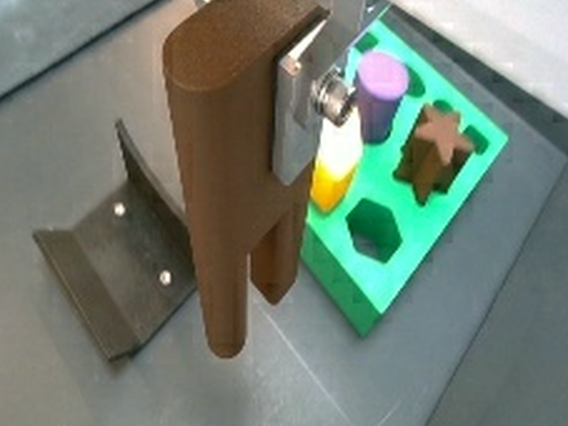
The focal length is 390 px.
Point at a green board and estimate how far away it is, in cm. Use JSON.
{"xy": [334, 246], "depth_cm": 35.0}
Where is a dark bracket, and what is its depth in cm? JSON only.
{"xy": [126, 269], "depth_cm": 37.5}
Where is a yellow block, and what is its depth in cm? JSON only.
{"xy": [341, 149], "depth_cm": 33.1}
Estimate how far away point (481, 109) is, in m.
0.503
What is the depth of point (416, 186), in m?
0.374
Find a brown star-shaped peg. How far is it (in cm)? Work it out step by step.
Location: (434, 154)
Opposite edges: (406, 142), (460, 168)
Size in the image = sqrt((460 - 406)^2 + (168 - 142)^2) = 60 px
True size: about 5.4 cm
Distance from the camera = focal length * true size / size in the image = 390 * 5.4 / 60 = 35.1 cm
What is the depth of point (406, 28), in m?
0.557
